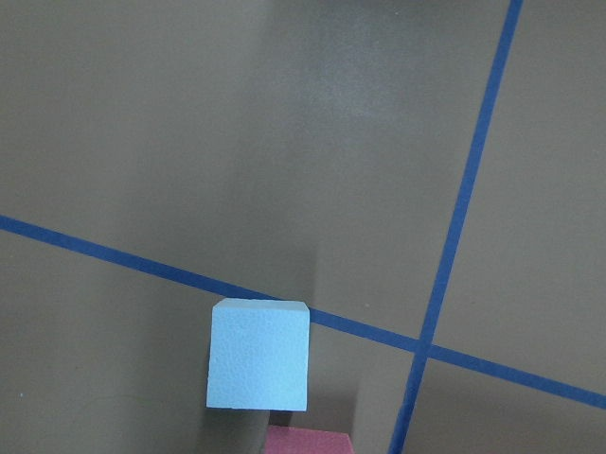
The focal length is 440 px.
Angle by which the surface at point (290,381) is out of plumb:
88 deg
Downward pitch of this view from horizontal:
85 deg
